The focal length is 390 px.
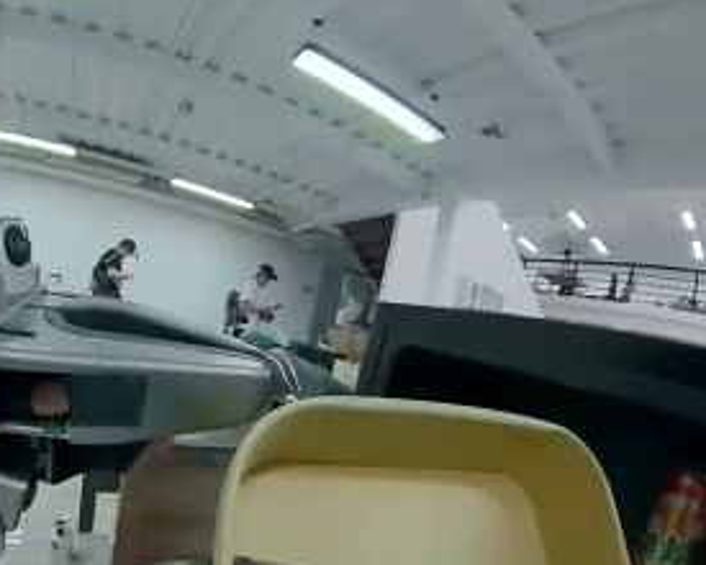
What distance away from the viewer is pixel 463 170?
4835 mm

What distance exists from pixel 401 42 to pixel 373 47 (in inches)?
9.68

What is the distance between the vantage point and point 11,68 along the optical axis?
3.48 meters

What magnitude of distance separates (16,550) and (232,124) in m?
4.83

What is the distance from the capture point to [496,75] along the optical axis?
3210 mm

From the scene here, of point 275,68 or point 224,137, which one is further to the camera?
point 224,137

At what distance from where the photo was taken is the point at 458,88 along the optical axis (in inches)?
138.08

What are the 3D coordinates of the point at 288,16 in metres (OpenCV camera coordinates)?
(-0.381, -2.175, 2.985)

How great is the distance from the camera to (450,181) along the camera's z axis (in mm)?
4992

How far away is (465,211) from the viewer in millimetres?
4925

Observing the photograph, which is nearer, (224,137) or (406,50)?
(406,50)

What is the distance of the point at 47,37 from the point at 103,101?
129.1 cm

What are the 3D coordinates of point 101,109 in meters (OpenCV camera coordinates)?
(-3.200, -2.562, 4.493)

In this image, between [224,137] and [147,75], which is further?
[224,137]

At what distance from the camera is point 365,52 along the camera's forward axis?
3.28m

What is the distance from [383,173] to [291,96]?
146.4 cm

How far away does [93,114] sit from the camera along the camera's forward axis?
15.060ft
